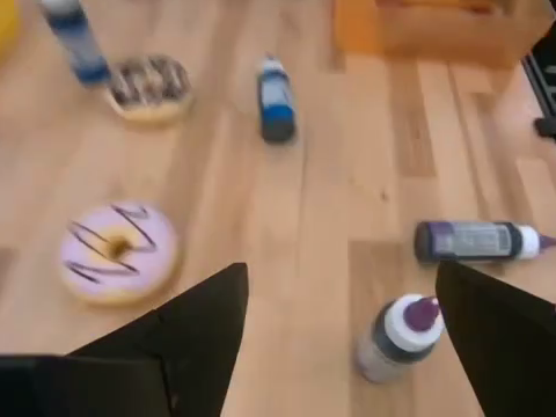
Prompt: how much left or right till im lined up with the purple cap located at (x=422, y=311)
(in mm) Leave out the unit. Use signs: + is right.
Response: 44

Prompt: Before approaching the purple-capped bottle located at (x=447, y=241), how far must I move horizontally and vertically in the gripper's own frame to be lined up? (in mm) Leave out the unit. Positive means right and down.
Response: [95, 67]

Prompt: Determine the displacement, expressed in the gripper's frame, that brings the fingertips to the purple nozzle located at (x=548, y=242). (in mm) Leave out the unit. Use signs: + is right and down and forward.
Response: [189, 77, 192]

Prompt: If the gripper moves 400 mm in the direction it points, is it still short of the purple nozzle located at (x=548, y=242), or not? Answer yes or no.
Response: no

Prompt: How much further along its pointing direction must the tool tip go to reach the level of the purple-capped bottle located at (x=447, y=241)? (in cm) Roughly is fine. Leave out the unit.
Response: 17

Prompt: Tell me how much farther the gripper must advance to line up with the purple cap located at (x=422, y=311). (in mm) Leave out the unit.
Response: 62

